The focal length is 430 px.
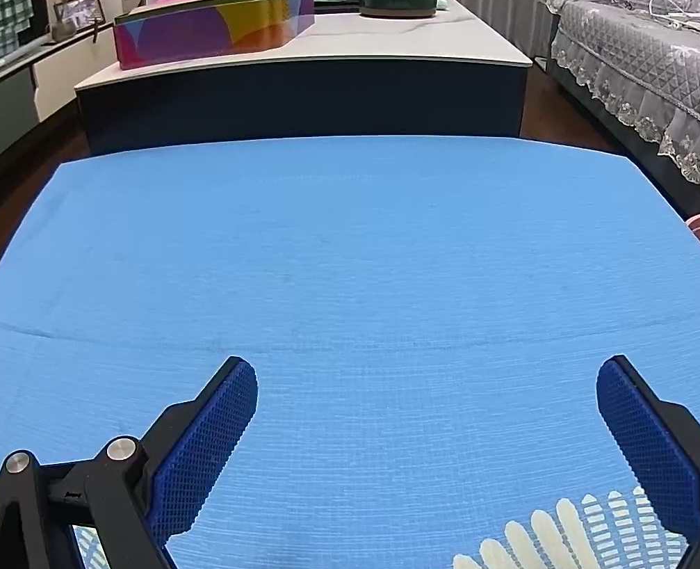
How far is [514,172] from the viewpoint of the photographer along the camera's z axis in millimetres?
405

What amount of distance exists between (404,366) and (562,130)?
132.2 cm

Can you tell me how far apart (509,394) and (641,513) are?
4.07 inches

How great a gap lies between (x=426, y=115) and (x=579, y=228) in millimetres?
218

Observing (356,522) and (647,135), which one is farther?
(647,135)

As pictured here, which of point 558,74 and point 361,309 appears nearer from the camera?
point 361,309

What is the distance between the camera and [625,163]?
1.377 feet

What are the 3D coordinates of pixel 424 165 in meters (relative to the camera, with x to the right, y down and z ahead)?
(0.074, -0.120, 0.418)

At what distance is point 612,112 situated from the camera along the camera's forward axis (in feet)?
3.395

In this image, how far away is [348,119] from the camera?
46.0 centimetres

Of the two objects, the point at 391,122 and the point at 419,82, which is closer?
the point at 419,82

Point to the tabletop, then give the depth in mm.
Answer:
(358, 272), 309 mm

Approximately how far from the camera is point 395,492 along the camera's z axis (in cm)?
19.2

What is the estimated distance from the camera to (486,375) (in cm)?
23.7

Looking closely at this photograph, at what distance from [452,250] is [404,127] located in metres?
0.209

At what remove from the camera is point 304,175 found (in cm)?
41.7

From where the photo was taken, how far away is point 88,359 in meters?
0.258

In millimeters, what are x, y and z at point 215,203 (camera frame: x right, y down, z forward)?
(-130, -73, 390)

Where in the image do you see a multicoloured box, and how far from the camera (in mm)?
(213,25), 428 mm

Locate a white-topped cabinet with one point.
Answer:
[317,62]
